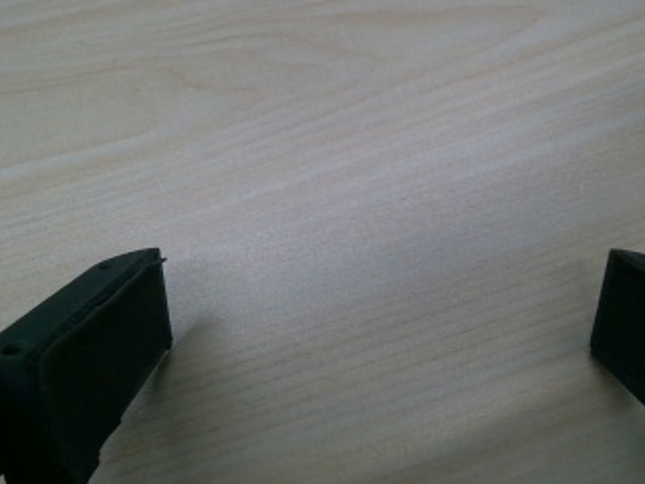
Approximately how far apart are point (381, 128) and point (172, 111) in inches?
2.41

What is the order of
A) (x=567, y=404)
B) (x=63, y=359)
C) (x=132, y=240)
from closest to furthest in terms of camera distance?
1. (x=63, y=359)
2. (x=567, y=404)
3. (x=132, y=240)

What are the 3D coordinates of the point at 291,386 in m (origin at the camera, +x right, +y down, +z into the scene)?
(-0.007, 0.031, 0.096)

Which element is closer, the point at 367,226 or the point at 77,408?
the point at 77,408

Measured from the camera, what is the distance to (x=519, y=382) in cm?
9.3

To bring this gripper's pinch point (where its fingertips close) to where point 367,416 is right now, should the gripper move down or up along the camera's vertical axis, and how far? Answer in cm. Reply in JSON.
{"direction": "down", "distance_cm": 2.9}

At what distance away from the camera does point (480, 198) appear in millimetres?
111

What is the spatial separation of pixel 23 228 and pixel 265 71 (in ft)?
0.26

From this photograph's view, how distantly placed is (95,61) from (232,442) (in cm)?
12.2

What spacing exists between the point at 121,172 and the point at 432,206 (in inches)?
3.32

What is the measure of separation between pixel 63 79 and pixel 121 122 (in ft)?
0.09

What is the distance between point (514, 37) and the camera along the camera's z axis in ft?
0.44

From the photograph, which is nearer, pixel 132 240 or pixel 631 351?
pixel 631 351

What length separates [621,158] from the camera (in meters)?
0.11

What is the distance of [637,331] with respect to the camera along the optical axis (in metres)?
0.07

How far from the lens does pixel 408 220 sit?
0.11 meters

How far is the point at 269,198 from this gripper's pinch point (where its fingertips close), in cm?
3.4

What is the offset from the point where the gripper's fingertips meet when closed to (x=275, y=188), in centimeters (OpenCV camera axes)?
(-2.7, -2.2, 0.4)

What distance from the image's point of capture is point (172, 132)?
127mm

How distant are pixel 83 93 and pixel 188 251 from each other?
6.6cm

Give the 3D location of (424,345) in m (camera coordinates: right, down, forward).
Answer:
(0.023, 0.023, 0.097)

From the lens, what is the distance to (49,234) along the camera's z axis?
0.12 meters

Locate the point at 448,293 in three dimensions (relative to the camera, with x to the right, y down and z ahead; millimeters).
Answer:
(30, 12, 102)

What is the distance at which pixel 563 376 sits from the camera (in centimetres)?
9.3

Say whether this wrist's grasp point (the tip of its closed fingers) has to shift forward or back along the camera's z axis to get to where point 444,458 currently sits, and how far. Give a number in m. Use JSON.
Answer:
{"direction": "back", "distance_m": 0.025}

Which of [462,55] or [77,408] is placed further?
[462,55]

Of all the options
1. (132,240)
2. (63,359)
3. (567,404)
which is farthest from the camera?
(132,240)
